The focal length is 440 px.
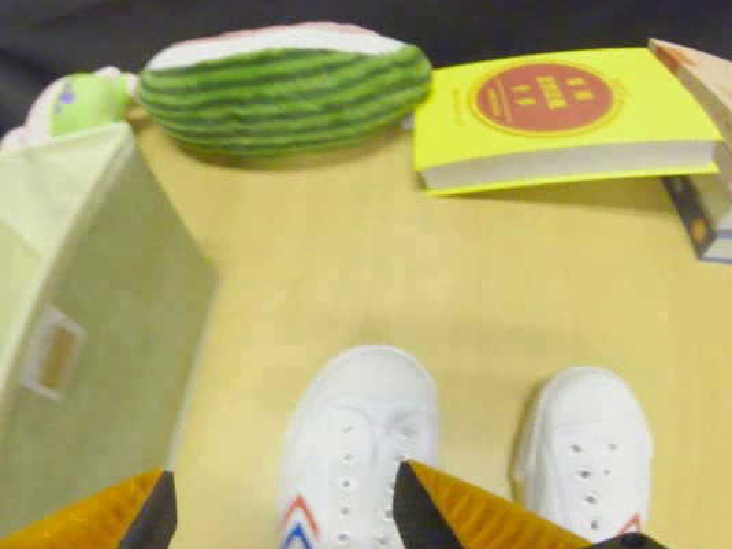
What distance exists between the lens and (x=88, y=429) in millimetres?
169

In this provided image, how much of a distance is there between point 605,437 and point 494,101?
302 millimetres

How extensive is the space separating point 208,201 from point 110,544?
1.172 ft

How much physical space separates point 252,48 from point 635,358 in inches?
15.36

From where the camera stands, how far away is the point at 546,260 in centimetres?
30.9

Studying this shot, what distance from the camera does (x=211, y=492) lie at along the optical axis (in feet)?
0.764

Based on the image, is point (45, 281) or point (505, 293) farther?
point (505, 293)

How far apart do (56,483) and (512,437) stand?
24.8cm

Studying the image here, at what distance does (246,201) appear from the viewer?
377 millimetres

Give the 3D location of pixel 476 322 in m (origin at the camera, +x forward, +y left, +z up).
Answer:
(0.287, -0.075, -0.035)

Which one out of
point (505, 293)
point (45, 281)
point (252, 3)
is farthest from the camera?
point (252, 3)

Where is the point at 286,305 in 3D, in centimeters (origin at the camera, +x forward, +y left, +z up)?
(30.9, 5.6, -2.6)

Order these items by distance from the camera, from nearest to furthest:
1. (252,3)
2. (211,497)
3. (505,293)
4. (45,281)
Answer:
(45,281)
(211,497)
(505,293)
(252,3)

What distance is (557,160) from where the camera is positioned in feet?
0.967

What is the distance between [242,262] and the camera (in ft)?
1.109

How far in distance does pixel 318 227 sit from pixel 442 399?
17.9cm

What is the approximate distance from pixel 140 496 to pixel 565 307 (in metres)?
0.281

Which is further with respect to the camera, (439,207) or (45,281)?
(439,207)

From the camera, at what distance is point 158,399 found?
9.43 inches

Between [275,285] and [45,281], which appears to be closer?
[45,281]

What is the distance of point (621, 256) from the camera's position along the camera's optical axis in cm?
30.5

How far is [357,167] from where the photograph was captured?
38.3 centimetres

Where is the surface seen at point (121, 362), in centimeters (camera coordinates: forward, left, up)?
(20.3, 12.8, -5.3)
